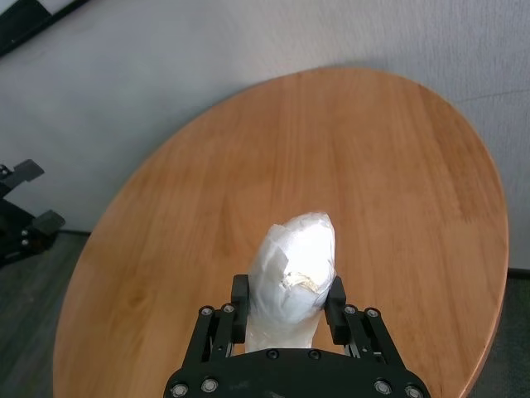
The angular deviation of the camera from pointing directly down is 47°.
